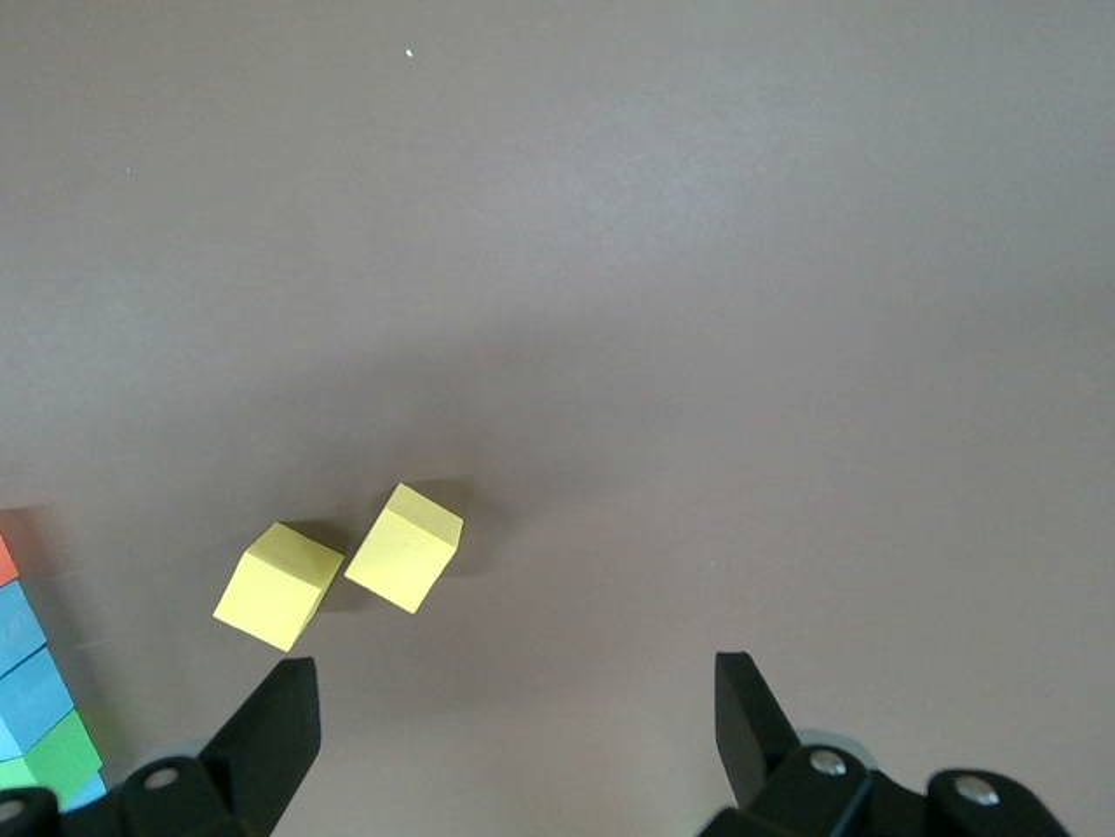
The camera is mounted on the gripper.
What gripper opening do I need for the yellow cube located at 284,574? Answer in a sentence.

The yellow cube located at 284,574 has a width of 6.6 cm.

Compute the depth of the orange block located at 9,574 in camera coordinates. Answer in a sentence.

Along the camera's viewing axis, the orange block located at 9,574 is 54.7 cm out.

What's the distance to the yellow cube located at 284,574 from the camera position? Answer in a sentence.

From where the picture was taken, the yellow cube located at 284,574 is about 49.4 cm away.

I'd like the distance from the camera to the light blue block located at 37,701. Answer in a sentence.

Measured from the camera, the light blue block located at 37,701 is 55.0 cm away.

